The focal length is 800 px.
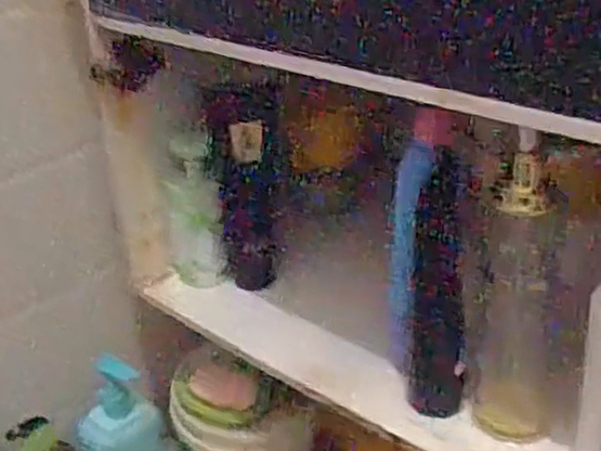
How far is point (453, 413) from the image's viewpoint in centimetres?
67.3

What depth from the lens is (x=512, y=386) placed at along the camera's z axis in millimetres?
636

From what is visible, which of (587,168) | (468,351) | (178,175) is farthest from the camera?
(178,175)

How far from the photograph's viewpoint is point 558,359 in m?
0.607

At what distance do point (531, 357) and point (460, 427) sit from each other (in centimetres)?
9.0

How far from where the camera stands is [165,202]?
0.821 meters

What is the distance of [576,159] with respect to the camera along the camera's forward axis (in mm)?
535

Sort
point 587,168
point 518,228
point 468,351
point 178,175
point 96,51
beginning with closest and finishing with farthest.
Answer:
1. point 587,168
2. point 518,228
3. point 468,351
4. point 96,51
5. point 178,175

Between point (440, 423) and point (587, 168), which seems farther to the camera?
point (440, 423)

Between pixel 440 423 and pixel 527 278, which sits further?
pixel 440 423

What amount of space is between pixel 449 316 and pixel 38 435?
1.529 feet

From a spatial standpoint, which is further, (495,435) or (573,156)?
(495,435)

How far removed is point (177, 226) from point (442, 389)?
32.1 centimetres

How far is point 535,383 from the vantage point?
623mm

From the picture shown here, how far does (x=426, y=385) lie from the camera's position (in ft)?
2.223

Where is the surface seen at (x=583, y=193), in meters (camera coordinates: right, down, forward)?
(0.187, -0.021, 0.544)

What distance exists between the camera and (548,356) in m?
0.611

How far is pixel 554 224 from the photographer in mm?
573

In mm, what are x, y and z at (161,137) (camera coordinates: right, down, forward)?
(-139, -88, 792)

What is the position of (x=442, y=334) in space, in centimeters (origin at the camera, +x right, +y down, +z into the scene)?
(11.5, 8.9, 66.1)

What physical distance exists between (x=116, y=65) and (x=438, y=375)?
0.407 metres

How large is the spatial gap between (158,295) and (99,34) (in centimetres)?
28.0

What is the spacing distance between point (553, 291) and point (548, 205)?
0.221 ft
